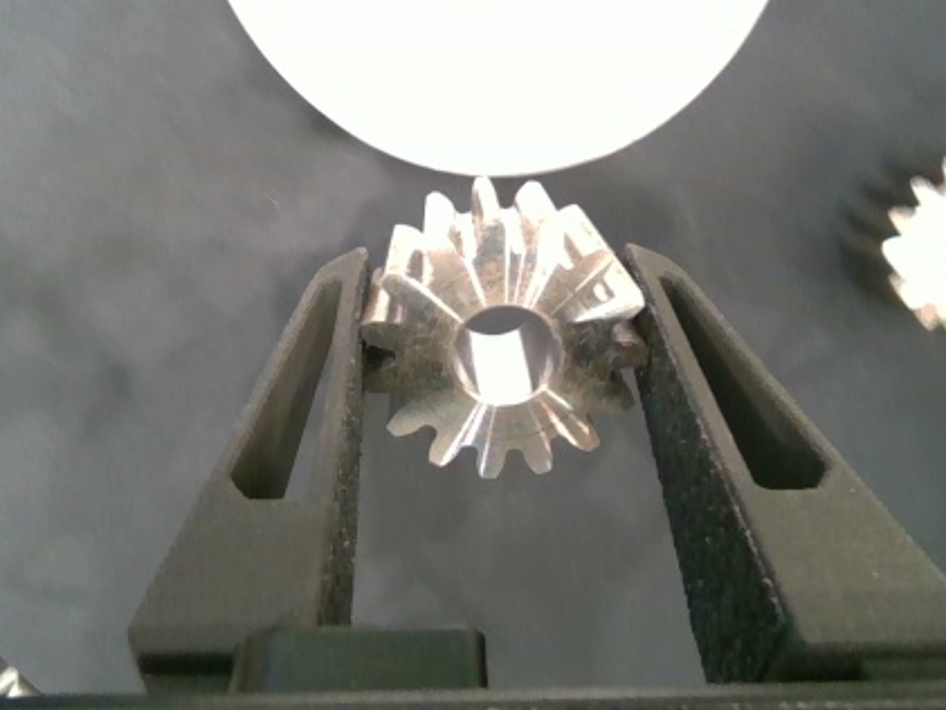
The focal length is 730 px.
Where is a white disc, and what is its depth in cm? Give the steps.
Location: (499, 77)
Opposite edges: (252, 38), (744, 38)
Span in the image = 744 − 252 = 492 px
True span ≈ 11.9 cm
Distance = focal length × true span ÷ span in the image = 730 × 11.9 ÷ 492 = 17.7 cm
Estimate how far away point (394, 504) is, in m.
0.23
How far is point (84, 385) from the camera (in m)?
0.22
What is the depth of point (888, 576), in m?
0.07
